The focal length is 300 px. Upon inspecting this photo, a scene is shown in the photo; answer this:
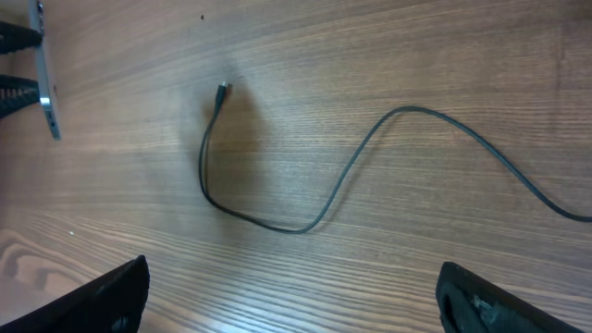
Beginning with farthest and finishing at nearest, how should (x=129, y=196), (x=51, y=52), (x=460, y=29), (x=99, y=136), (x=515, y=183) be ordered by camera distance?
(x=51, y=52)
(x=99, y=136)
(x=129, y=196)
(x=460, y=29)
(x=515, y=183)

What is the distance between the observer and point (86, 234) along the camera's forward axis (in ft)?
1.731

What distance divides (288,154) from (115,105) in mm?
372

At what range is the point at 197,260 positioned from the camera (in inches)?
15.88

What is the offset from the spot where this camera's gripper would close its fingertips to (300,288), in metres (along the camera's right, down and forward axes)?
(0.008, 0.101, 0.237)

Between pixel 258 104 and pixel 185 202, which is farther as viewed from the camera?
pixel 185 202

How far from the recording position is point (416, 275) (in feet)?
0.920

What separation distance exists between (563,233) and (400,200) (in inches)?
4.97

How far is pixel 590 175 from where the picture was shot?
233mm

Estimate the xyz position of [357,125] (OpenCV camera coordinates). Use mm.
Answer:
(70, -44, 324)

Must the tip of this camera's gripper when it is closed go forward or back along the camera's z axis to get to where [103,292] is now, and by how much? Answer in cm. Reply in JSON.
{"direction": "back", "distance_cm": 2.2}

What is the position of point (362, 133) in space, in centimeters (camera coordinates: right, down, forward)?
(7.4, -3.4, 32.1)

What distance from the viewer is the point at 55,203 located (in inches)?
23.11

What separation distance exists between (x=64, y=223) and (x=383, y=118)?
60.7 centimetres

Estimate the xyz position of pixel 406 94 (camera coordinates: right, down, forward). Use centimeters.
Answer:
(11.6, -7.2, 30.5)

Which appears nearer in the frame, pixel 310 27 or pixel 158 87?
pixel 310 27

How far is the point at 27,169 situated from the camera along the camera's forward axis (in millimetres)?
660

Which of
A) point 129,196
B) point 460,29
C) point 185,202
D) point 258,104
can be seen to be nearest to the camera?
point 460,29

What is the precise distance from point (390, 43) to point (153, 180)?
384 millimetres

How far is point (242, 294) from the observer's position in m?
0.364

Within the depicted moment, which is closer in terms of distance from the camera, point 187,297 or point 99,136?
point 187,297

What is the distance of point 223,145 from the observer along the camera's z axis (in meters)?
0.407

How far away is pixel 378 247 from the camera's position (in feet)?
0.980

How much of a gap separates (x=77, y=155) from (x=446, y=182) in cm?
63.2

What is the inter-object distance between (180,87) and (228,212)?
0.214 metres

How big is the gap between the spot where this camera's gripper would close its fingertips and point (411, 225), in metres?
0.225

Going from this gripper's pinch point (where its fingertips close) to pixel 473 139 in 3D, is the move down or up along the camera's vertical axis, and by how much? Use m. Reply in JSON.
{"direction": "up", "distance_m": 0.059}
